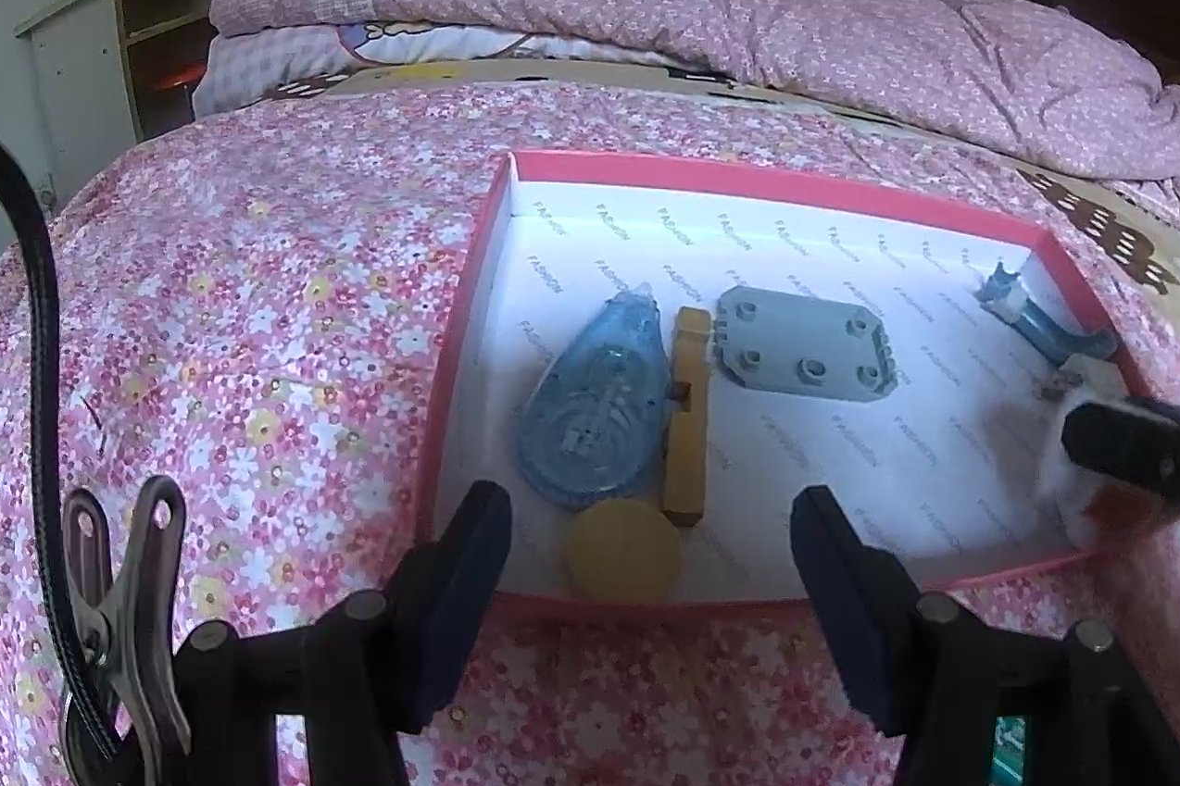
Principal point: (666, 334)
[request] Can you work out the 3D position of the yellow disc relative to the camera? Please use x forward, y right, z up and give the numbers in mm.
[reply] [139, -7, -51]
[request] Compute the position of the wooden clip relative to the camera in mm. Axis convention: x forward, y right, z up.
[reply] [173, 13, -18]
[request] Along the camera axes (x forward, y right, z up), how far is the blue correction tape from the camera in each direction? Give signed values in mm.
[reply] [163, -16, -16]
